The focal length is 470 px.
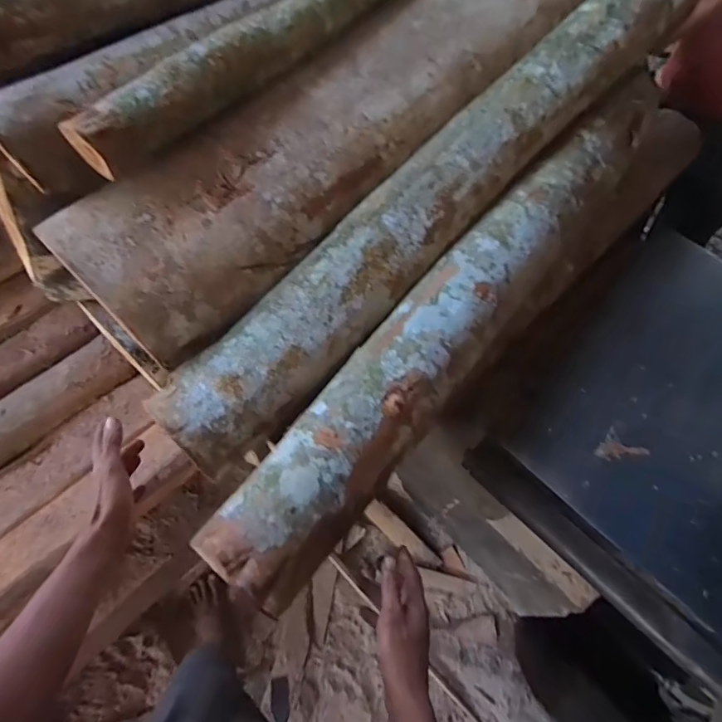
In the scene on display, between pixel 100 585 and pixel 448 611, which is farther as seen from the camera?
pixel 448 611

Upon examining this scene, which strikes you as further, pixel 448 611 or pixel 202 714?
pixel 448 611

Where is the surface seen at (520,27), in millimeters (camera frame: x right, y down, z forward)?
(271, -565, 803)

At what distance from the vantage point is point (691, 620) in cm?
65.3

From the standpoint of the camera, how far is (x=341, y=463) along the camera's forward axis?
0.533 m

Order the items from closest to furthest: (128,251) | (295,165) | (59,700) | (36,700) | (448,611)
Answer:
(36,700)
(128,251)
(295,165)
(59,700)
(448,611)

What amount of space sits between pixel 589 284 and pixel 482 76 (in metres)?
0.448

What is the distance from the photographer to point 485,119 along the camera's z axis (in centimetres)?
70.5

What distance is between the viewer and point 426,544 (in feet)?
4.458

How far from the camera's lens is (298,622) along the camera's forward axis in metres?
1.263

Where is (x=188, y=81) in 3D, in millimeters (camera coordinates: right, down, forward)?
(-211, -343, 581)

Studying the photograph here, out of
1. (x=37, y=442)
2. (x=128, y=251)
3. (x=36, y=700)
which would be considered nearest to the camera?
(x=36, y=700)

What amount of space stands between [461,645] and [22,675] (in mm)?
1143

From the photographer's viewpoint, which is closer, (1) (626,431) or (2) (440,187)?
(2) (440,187)

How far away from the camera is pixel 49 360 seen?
989 millimetres

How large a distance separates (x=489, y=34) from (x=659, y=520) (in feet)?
2.686

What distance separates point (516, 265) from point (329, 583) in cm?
102.3

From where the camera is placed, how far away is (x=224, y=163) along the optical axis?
2.091ft

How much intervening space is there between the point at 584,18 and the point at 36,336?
3.790 ft

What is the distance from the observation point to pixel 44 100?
0.556m

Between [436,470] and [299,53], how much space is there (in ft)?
2.760

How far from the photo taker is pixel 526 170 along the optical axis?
774 mm

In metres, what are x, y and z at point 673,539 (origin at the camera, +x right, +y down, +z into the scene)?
(0.464, 0.265, 0.702)
